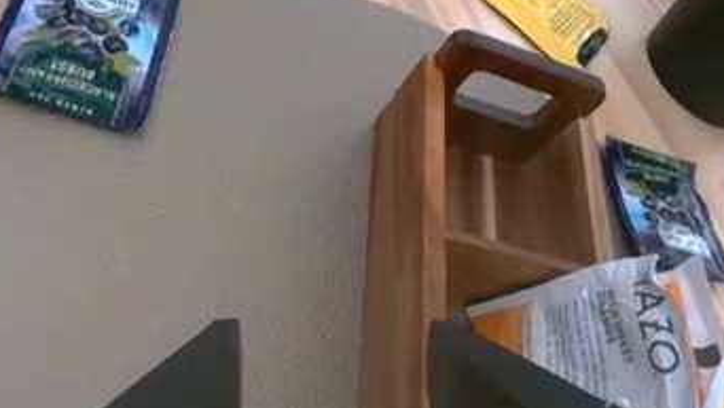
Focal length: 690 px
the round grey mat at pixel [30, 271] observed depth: 22.0 cm
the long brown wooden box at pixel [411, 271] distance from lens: 23.6 cm
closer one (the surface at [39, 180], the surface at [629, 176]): the surface at [39, 180]
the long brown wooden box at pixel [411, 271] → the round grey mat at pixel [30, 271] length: 12.9 cm
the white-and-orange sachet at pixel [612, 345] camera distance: 22.6 cm
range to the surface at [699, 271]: 22.4 cm
